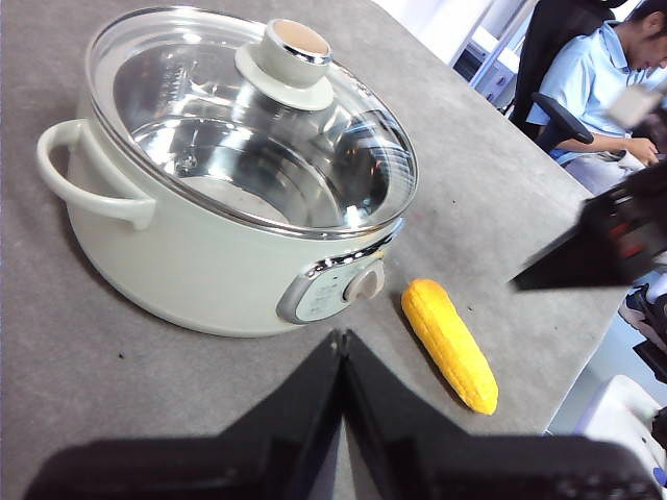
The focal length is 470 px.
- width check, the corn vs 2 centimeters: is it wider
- yep
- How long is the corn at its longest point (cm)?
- 13.8 centimeters
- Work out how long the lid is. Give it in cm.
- 23.4 centimeters
